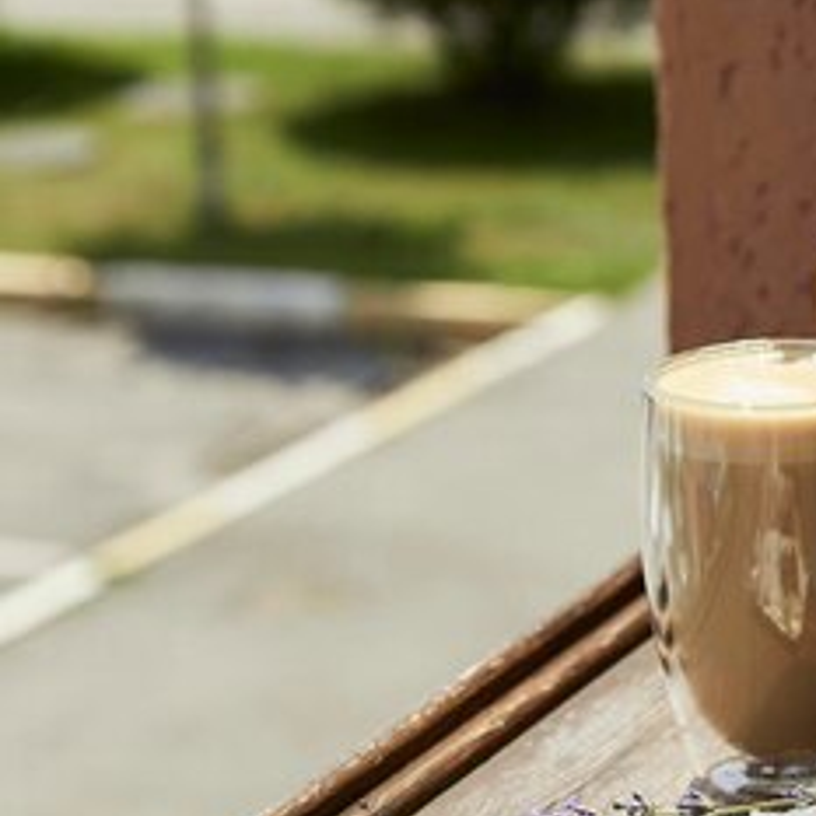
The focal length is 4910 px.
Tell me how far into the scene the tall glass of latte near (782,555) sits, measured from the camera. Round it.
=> Around 1.6 m.
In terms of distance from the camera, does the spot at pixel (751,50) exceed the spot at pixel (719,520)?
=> Yes.
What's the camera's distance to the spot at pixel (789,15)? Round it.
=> Approximately 2.0 m.
